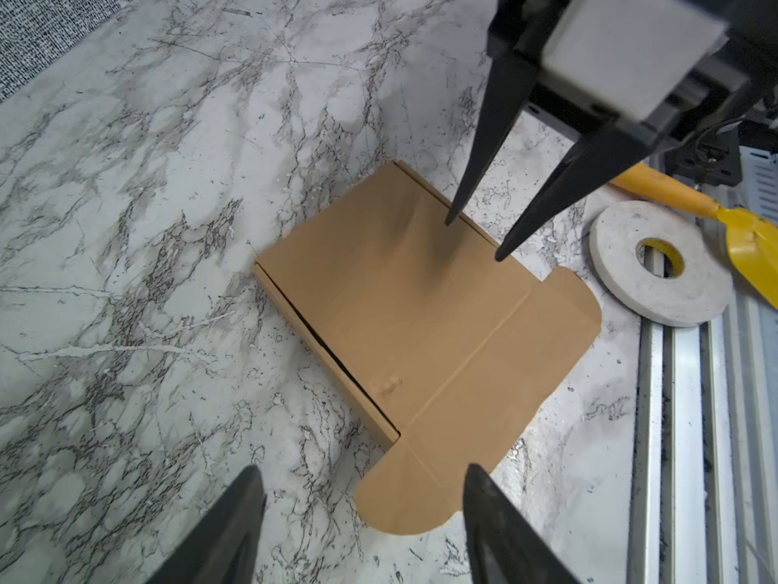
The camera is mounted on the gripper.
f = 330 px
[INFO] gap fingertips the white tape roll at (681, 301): 33.9 centimetres
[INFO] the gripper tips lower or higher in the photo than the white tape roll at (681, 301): lower
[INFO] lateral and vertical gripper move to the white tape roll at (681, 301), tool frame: right by 27.8 centimetres, then down by 4.5 centimetres
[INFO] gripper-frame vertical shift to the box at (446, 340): down by 3.5 centimetres
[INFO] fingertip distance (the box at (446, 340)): 13.8 centimetres
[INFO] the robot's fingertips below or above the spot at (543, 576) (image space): above
